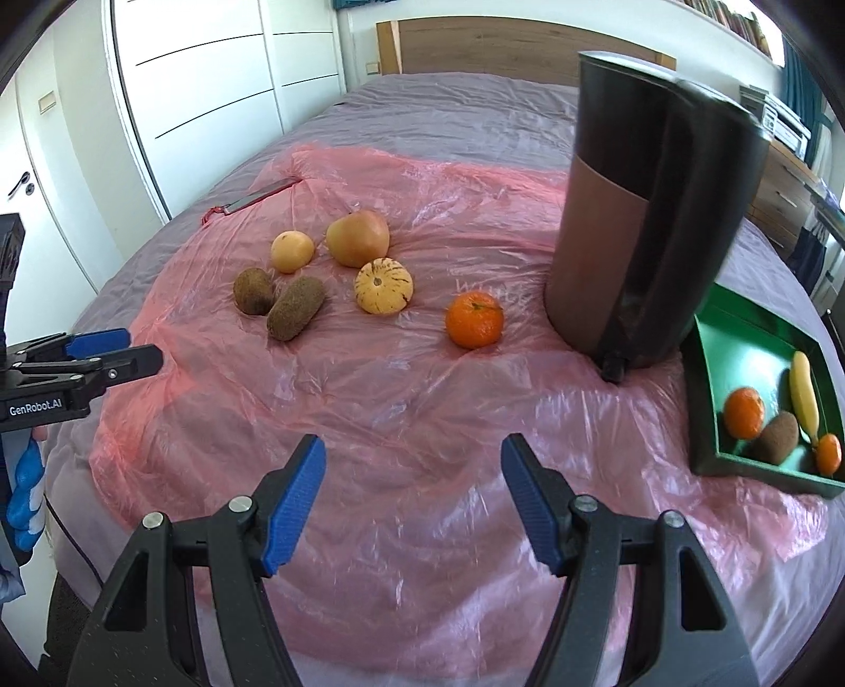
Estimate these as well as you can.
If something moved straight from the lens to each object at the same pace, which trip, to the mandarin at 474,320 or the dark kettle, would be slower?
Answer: the mandarin
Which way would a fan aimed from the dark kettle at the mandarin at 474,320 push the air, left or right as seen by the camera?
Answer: left
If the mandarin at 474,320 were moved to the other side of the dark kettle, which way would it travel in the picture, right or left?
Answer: right
